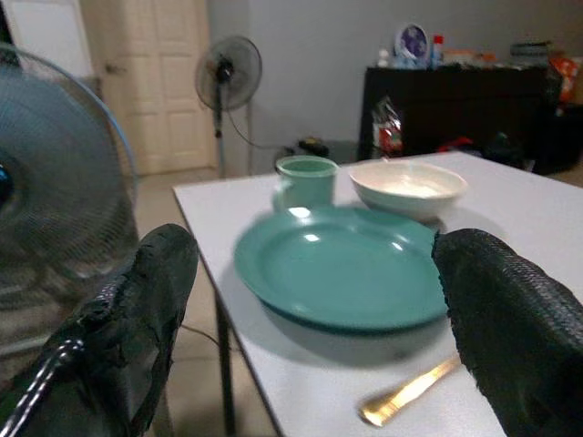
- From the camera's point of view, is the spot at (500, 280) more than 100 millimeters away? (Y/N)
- N.
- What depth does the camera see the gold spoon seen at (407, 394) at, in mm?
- I'd estimate 262 millimeters.
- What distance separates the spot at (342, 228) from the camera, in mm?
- About 450 millimeters.
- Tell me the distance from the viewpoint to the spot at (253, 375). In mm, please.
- 276 millimeters from the camera.
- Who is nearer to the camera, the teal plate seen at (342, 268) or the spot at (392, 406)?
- That would be the spot at (392, 406).
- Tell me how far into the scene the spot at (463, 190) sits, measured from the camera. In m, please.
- Roughly 0.455 meters.
